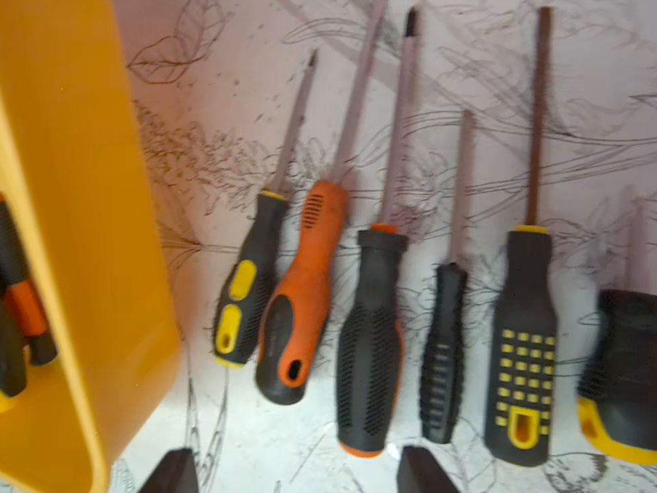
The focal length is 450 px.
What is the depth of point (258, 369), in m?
0.216
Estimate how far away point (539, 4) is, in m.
0.213
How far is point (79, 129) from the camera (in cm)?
14.8
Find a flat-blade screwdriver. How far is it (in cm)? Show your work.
Pixel: (522, 351)
Opposite edges: (515, 463), (545, 6)
Apparent size = √((545 - 515)² + (463 - 6)²) = 458 px
Actual size ≈ 19.1 cm
Distance from the camera = focal length · actual size / apparent size = 450 · 19.1 / 458 = 18.8 cm
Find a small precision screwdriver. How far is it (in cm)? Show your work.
Pixel: (250, 282)
Opposite edges: (224, 363), (313, 79)
Apparent size = √((313 - 224)² + (363 - 79)²) = 298 px
Actual size ≈ 14.4 cm
Distance from the camera = focal length · actual size / apparent size = 450 · 14.4 / 298 = 21.7 cm
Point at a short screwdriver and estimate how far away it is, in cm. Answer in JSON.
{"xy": [295, 318], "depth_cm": 20.7}
